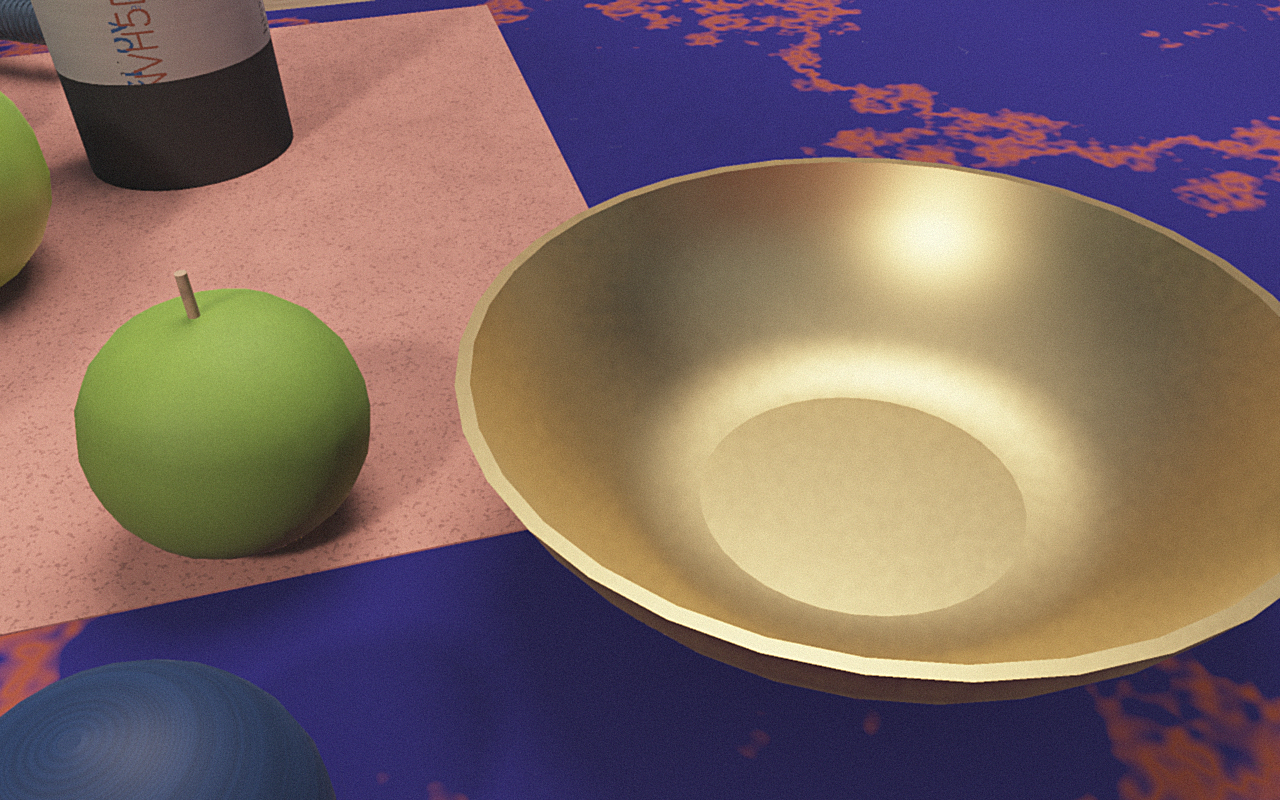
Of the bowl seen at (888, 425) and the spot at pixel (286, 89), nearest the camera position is the bowl seen at (888, 425).
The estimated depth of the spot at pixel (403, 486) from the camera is 263 millimetres.
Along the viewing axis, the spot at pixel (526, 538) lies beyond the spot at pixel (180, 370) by 36 millimetres.
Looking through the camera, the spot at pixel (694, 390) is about 277 millimetres away.
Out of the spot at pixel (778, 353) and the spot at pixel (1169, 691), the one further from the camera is the spot at pixel (778, 353).
